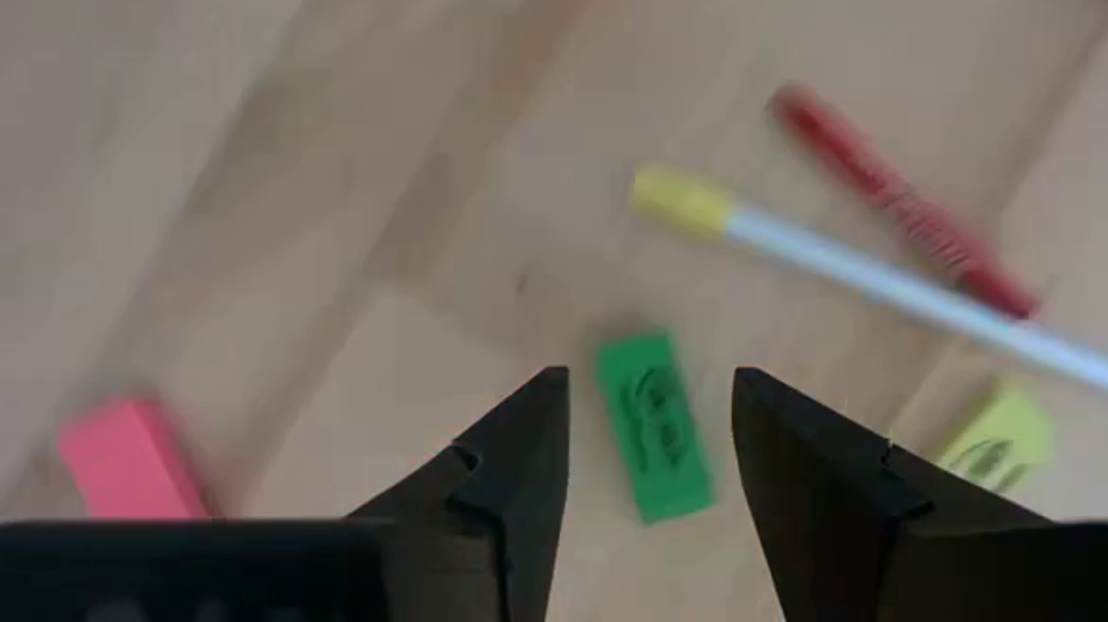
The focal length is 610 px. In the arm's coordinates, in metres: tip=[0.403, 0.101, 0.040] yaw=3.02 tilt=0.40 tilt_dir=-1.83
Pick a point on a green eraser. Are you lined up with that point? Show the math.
Green eraser: at (640, 382)
Where the gripper would land: (630, 366)
Gap right in the picture ~ 0.003 m
Gap up in the picture ~ -0.005 m
Picture right, in the arm's axes = (cos(yaw), sin(yaw)) = (cos(3.02), sin(3.02)) = (-0.993, 0.121)
Picture up, in the arm's axes = (-sin(yaw), cos(yaw)) = (-0.121, -0.993)
Move = gap right * picture right + gap up * picture up = 0.003 * (-0.993, 0.121) + (-0.005) * (-0.121, -0.993) = (-0.002, 0.005) m
Target = tip + move = (0.403, 0.101) + (-0.002, 0.005) = (0.401, 0.106) m
Distance to move = sqrt((-0.002)**2 + 0.005**2) = 0.005 m
Lined up (within 0.02 m)? 0.005 < 0.02, so yes
